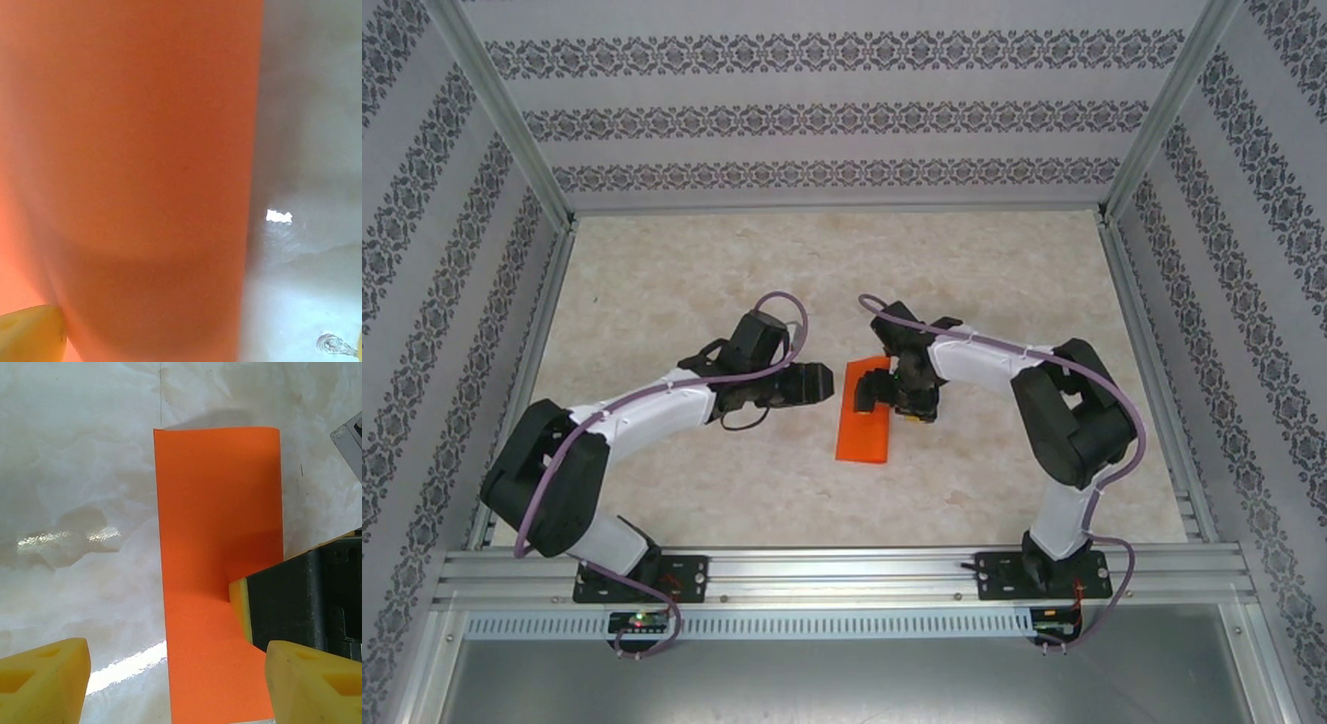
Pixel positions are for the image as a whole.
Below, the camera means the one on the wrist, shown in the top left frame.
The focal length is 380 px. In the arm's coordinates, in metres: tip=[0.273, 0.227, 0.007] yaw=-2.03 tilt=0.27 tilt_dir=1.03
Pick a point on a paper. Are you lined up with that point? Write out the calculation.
Paper: at (112, 136)
Where the gripper would land: (220, 322)
Gap right in the picture ≈ -0.017 m
Gap up in the picture ≈ 0.050 m
Picture right, in the arm's axes = (cos(yaw), sin(yaw)) = (cos(-2.03), sin(-2.03)) = (-0.443, -0.896)
Picture up, in the arm's axes = (-sin(yaw), cos(yaw)) = (0.896, -0.443)
Move = gap right · picture right + gap up · picture up = -0.017 · (-0.443, -0.896) + 0.050 · (0.896, -0.443) = (0.052, -0.007) m
Target = tip + move = (0.273, 0.227) + (0.052, -0.007) = (0.325, 0.220) m
Length of the move = √(0.052² + (-0.007)²) = 0.052 m
Lined up (within 0.02 m)? 0.052 ≥ 0.02, so no
